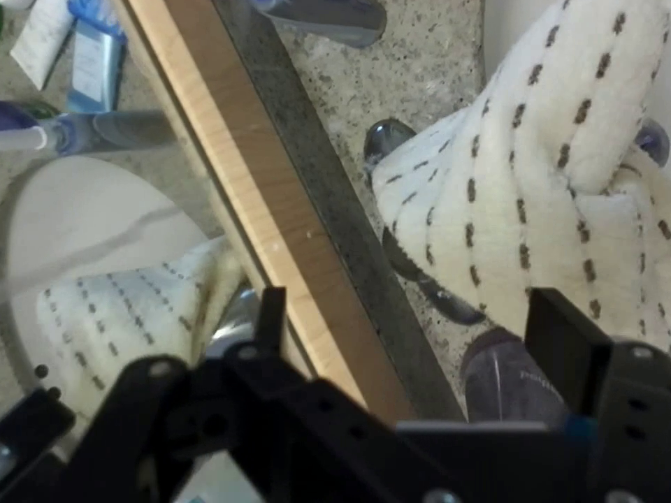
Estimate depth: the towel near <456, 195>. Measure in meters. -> 0.219
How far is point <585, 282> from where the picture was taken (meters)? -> 0.200
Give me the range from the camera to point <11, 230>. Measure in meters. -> 0.558
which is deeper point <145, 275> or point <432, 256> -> point <145, 275>
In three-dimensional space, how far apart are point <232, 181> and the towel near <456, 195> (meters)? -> 0.115
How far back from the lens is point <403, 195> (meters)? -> 0.253
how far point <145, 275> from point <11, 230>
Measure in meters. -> 0.316
